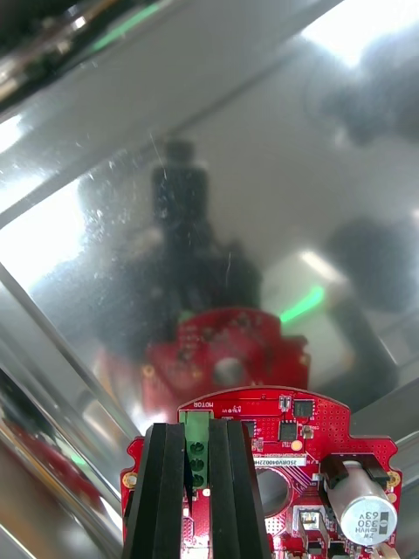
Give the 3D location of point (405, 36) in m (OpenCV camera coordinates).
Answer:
(0.070, -0.081, 0.117)

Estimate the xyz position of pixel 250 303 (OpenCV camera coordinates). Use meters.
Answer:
(0.020, 0.013, 0.137)

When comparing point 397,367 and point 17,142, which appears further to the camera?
point 397,367

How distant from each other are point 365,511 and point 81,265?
0.411 feet

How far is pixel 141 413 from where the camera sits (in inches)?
5.73

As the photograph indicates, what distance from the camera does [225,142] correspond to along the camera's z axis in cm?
12.2

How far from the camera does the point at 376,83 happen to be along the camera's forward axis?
0.394 feet

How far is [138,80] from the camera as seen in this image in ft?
0.38

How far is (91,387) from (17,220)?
7.2cm

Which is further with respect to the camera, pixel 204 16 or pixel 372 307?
pixel 372 307

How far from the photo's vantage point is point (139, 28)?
110mm

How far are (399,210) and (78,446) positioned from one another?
0.537 feet

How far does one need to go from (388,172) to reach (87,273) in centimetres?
11.9

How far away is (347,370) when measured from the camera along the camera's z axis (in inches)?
5.82

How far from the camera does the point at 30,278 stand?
0.13m

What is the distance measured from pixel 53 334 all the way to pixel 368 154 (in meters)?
0.14

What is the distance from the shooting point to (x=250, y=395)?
4.73 inches

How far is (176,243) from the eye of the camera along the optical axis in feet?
0.42

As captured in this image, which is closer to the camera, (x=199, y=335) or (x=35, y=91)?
(x=35, y=91)

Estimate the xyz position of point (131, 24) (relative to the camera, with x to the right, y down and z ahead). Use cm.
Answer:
(-2.2, -8.0, 10.9)

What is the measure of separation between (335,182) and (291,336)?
0.06 metres
